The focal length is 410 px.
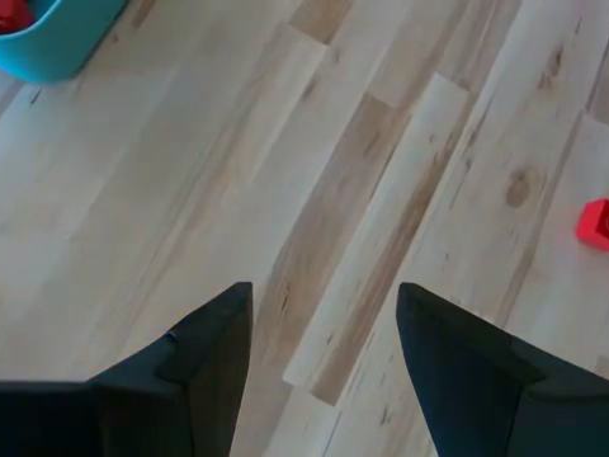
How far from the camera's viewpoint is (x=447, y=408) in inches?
3.13

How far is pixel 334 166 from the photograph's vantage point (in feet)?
1.045

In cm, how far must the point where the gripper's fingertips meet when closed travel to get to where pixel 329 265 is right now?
19.6

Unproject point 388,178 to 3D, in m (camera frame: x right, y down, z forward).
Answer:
(0.066, -0.039, 0.325)

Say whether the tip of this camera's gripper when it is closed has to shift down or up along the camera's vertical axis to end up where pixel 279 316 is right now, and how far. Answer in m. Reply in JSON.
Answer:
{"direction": "down", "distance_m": 0.043}

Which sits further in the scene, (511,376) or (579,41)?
(579,41)

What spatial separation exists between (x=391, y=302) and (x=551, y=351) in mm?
136

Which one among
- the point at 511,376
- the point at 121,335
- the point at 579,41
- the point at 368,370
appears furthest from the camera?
the point at 579,41

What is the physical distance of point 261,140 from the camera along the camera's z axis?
1.024 ft

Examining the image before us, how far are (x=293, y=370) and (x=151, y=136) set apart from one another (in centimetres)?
19.8

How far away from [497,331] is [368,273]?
0.760 ft

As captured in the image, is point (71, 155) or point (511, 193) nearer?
point (71, 155)

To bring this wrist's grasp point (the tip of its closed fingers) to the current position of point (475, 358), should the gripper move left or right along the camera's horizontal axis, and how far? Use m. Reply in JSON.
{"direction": "right", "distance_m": 0.021}

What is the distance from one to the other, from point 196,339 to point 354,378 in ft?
0.805

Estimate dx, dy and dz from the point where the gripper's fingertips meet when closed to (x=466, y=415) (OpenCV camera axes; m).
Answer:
(0.021, 0.013, -0.037)

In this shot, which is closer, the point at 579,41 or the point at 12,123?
the point at 12,123

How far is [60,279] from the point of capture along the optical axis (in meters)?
0.274

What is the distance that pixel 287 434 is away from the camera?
0.919ft

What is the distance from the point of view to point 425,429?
29.7 centimetres

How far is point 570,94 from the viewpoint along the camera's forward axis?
1.202 ft

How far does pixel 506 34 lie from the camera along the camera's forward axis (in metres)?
0.366

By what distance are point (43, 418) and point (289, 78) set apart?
0.320m

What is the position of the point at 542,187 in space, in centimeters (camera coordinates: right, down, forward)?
(19.9, -3.4, 34.6)

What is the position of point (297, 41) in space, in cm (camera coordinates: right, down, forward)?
(-0.6, -15.1, 33.1)

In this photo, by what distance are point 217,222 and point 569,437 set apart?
0.873 ft

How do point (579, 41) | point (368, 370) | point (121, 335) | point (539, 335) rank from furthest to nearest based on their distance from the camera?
point (579, 41) → point (539, 335) → point (368, 370) → point (121, 335)

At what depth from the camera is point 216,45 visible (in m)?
0.319
